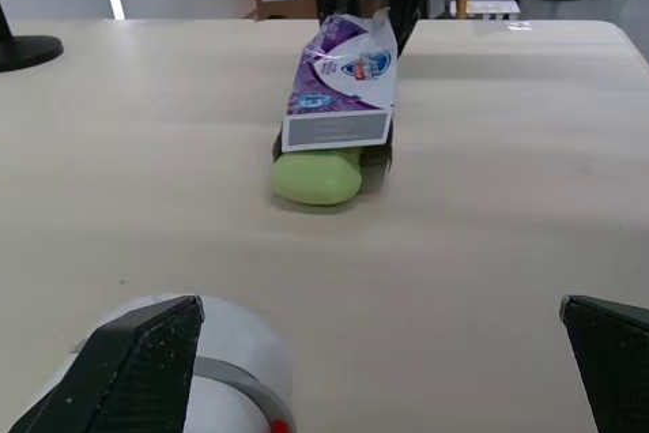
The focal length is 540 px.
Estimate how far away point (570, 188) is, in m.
0.297
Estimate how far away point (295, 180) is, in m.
0.282
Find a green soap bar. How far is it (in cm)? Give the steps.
Location: (306, 176)
Endpoints: (272, 181), (359, 174)
Apparent size = sqrt((359 - 272)^2 + (181 - 174)^2) = 87 px
Physical size: about 4.7 cm
Depth = focal length * physical size / apparent size = 540 * 4.7 / 87 = 29.2 cm
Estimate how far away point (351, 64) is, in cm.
31.2
